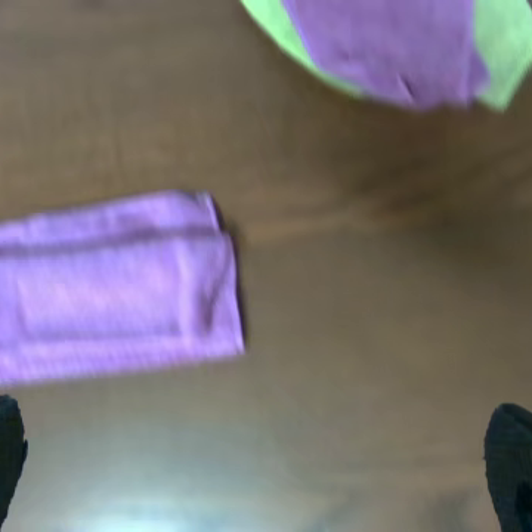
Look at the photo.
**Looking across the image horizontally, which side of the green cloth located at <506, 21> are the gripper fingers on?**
left

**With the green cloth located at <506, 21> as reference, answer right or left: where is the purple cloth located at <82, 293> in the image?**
left

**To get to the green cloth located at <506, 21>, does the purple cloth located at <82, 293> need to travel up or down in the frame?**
up

